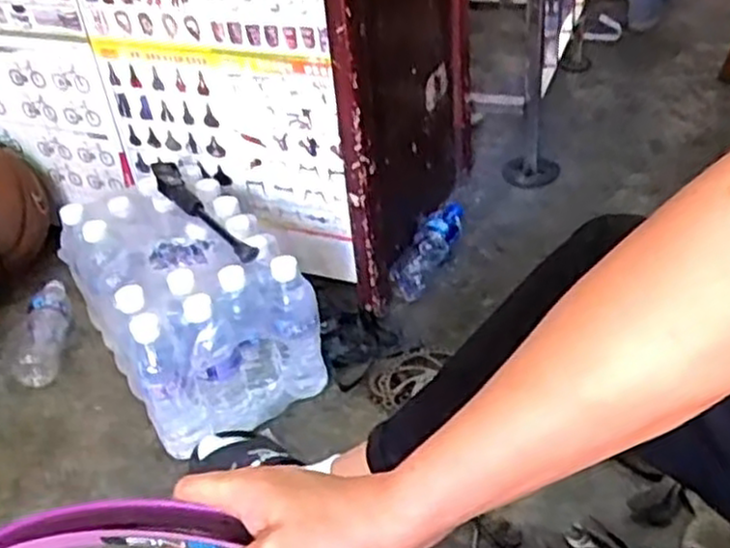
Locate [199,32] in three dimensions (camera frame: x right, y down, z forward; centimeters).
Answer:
(-22.4, -32.7, 102.8)

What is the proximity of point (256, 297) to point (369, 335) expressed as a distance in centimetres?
22.9

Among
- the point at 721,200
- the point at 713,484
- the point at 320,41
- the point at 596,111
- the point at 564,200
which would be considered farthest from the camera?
the point at 596,111

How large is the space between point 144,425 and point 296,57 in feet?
1.770

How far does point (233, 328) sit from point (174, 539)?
51.8 cm

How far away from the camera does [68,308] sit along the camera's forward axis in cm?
117.2

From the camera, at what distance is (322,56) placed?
97.5cm

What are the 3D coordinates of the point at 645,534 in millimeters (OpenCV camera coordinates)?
(313, 290, 847)

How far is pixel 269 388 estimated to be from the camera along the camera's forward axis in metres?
1.011

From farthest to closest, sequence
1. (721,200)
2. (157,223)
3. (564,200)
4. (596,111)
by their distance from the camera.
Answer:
(596,111) > (564,200) > (157,223) > (721,200)

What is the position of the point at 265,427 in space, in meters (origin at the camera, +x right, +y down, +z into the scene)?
(-0.134, 0.206, 1.018)

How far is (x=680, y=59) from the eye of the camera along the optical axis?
181.8 cm

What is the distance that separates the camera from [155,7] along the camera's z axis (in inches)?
39.86

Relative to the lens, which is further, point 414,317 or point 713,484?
point 414,317

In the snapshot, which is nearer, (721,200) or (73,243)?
(721,200)

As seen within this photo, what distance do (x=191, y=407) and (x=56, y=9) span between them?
1.998 feet

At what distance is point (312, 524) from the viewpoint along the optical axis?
389 millimetres

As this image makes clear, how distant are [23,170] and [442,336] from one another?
76.2 cm

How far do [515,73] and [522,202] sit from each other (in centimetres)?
52.8

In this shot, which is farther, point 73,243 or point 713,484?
point 73,243

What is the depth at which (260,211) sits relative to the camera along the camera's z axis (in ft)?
3.892

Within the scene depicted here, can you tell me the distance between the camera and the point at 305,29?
95.8cm

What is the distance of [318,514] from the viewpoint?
15.42 inches
